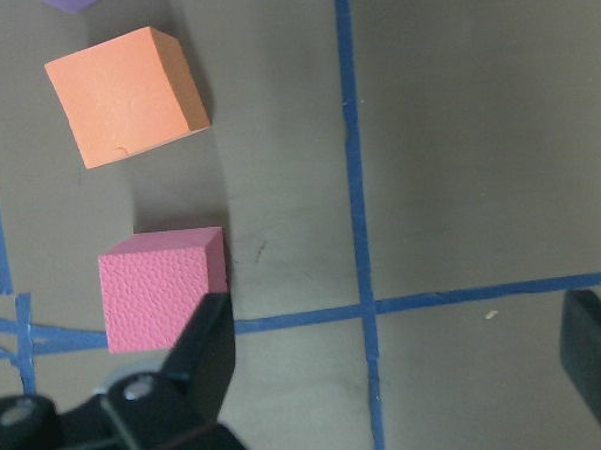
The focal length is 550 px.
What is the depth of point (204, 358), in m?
0.116
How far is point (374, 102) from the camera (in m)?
0.368
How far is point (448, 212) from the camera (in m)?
0.382
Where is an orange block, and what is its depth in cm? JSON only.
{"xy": [126, 90], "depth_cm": 29.4}
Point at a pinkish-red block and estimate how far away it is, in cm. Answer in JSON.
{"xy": [157, 274], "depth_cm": 30.9}
